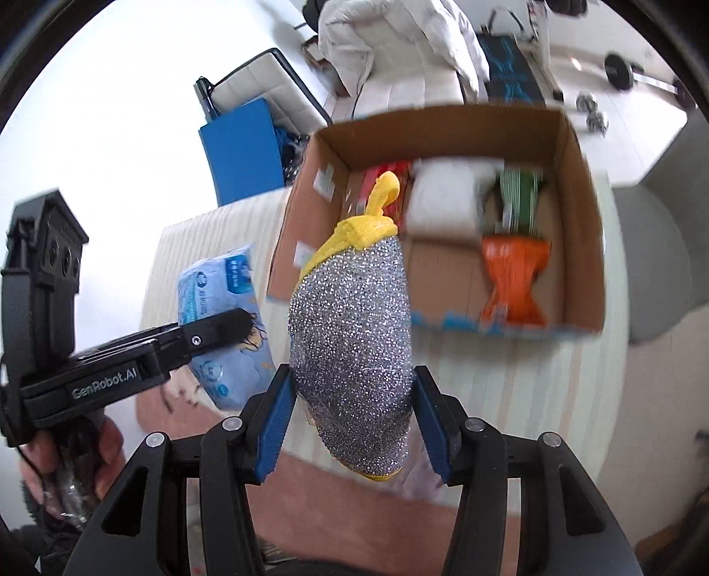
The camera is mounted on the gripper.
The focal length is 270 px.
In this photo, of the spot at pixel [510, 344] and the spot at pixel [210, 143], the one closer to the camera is the spot at pixel [510, 344].
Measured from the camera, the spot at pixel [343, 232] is 10.4 cm away.
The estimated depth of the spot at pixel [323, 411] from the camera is 10.7 cm.
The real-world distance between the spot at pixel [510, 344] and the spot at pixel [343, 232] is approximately 22.4 cm.
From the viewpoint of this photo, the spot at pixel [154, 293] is 60.9 cm away.
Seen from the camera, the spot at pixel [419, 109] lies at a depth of 25.2 cm.
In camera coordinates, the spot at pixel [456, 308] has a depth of 26.6 cm.
